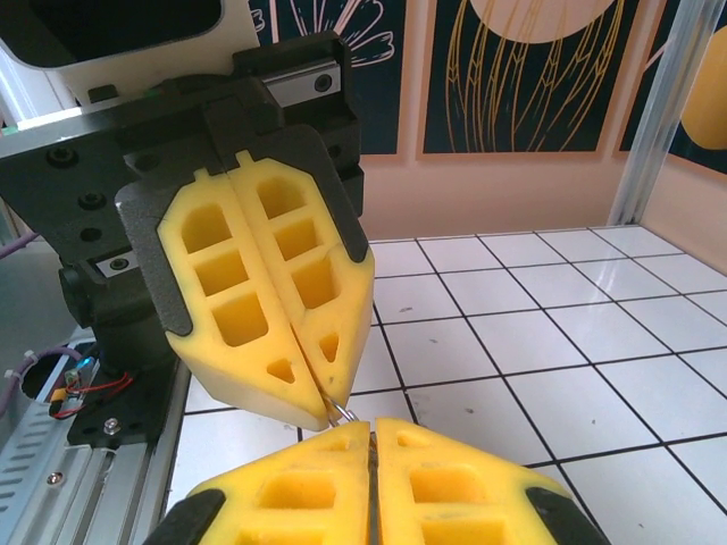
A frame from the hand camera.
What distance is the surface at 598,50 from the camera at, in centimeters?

Its depth is about 67.6 cm.

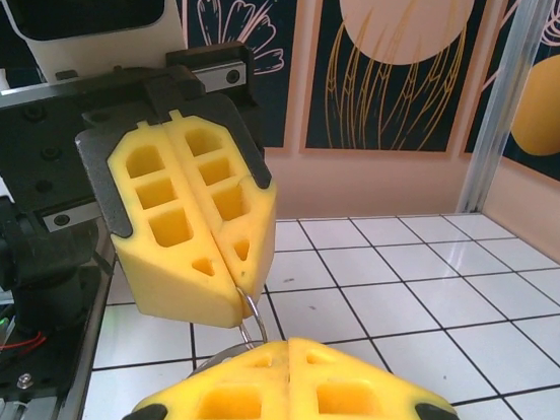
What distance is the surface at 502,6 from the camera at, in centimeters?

Its depth is about 72.7 cm.

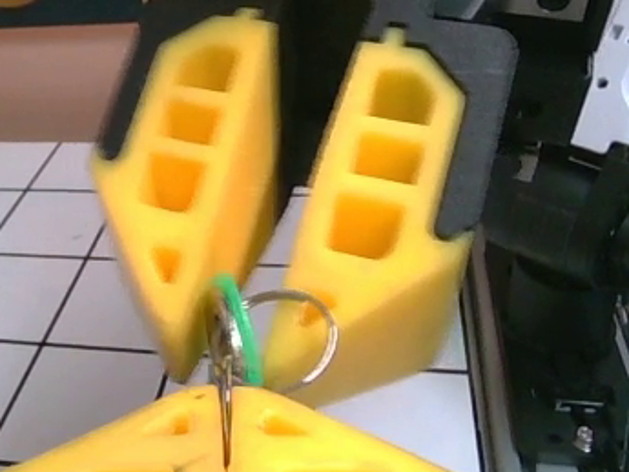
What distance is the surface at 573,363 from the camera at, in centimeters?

Its depth is about 47.4 cm.

